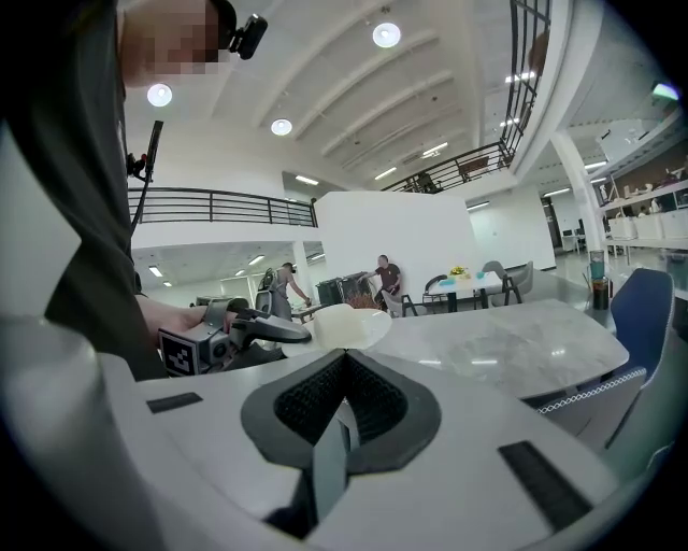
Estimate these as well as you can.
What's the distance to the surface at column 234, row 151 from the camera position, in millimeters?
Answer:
3496 millimeters.
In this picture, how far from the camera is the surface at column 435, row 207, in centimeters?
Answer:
296.0 centimeters.
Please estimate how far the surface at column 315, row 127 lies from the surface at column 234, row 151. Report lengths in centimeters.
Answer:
286.6 centimeters.
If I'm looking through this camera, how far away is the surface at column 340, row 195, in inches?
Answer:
176.2 inches.
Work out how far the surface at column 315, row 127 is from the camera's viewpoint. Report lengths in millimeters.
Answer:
4593 millimeters.
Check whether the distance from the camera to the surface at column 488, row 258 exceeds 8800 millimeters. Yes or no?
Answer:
No.
